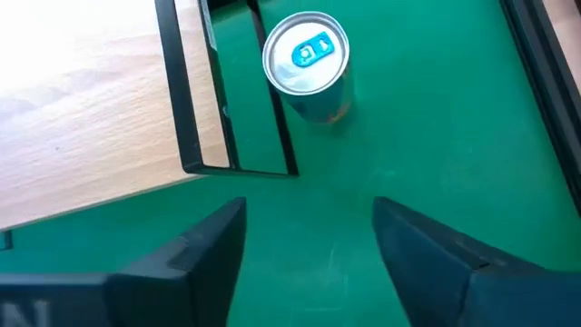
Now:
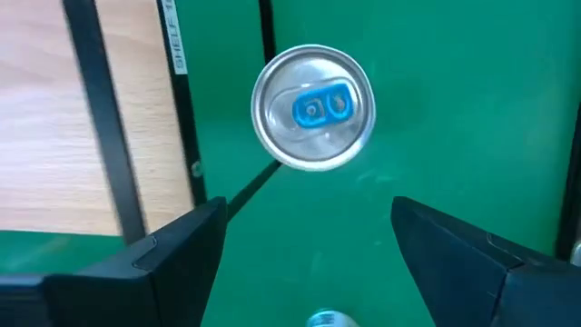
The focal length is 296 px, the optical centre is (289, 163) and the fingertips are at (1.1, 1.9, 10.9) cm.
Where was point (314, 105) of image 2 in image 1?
[306, 50]
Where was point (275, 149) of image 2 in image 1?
[281, 88]
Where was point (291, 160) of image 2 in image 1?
[294, 92]
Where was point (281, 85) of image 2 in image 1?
[281, 45]
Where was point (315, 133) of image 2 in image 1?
[308, 69]
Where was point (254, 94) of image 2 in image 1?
[265, 52]
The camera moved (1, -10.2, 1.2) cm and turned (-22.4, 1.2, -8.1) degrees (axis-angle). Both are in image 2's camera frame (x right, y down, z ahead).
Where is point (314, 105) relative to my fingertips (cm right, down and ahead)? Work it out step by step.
In image 1: (306, 50)
Lens distortion: small
Corrected for the turn = (306, 50) rotated by (22.4, -1.2, 8.1) degrees = (334, -110)
Shift in y = -110 − 105 = -215 px
Pixels from centre = -110 − 163 = -273 px
Depth = (focal length × move down − pixels from centre × move ahead) / shift = (296 × (-10.2) − (-273) × 1.2) / (-215) = (-3019.2 − (-327.6)) / (-215) = -2691.6 / (-215) = 12.5 cm
Right of the camera = (x − centre x) × depth / focal length = (314 − 289) × 12.5 / 296 = 1.1 cm
Down from the camera = (y − centre y) × depth / focal length = (105 − 163) × 12.5 / 296 = -2.4 cm
Offset = (right, down, depth) − fingertips = (1.1, -2.4, 12.5) − (1.1, 1.9, 10.9) = (0.0, -4.3, 1.6) cm
If I closed now, would that point be between the fingertips? no
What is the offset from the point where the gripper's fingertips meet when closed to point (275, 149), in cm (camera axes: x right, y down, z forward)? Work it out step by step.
In image 1: (281, 88)
Lens distortion: small
Corrected for the turn = (281, 88) rotated by (22.4, -1.2, 8.1) degrees = (295, -58)
Shift in y = -58 − 149 = -207 px
Pixels from centre = -58 − 163 = -221 px
Depth = (focal length × move down − pixels from centre × move ahead) / shift = (296 × (-10.2) − (-221) × 1.2) / (-207) = (-3019.2 − (-265.2)) / (-207) = -2754 / (-207) = 13.3 cm
Right of the camera = (x − centre x) × depth / focal length = (275 − 289) × 13.3 / 296 = -0.6 cm
Down from the camera = (y − centre y) × depth / focal length = (149 − 163) × 13.3 / 296 = -0.6 cm
Offset = (right, down, depth) − fingertips = (-0.6, -0.6, 13.3) − (1.1, 1.9, 10.9) = (-1.7, -2.5, 2.4) cm
If I closed now, would that point be between the fingertips? no
